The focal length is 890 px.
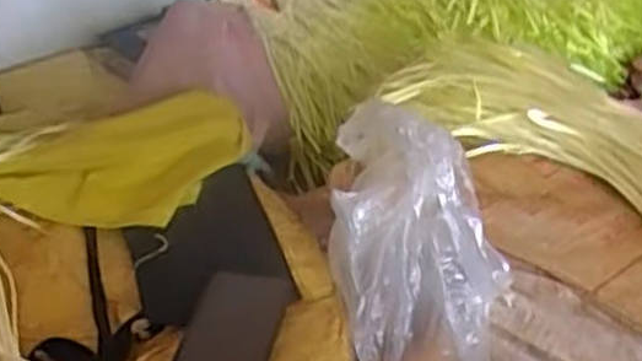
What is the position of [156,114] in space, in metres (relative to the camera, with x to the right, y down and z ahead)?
(-0.164, -0.065, 0.928)

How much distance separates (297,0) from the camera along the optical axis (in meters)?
1.391

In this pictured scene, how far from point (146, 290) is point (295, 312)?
142 millimetres

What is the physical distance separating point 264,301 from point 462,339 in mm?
187

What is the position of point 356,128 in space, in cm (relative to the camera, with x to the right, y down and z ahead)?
(3.3, -4.6, 80.4)

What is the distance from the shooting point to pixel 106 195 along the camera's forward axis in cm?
91.6

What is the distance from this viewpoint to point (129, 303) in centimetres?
83.7

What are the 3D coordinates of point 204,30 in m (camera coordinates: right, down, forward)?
(-0.129, -0.168, 1.041)

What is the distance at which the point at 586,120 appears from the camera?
2.967 feet

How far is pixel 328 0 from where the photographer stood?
1307mm

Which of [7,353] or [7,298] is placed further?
[7,298]

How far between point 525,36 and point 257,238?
0.525 meters

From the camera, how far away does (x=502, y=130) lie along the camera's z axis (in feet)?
3.133

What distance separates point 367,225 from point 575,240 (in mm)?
197

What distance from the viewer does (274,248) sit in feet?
2.791

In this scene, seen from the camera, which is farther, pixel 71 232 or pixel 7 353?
pixel 71 232

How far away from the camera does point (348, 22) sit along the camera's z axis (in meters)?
1.258

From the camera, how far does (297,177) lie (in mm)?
1151

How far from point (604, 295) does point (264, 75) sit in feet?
1.682

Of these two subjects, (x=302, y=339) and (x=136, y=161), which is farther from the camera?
(x=136, y=161)

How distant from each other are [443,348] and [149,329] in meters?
0.264
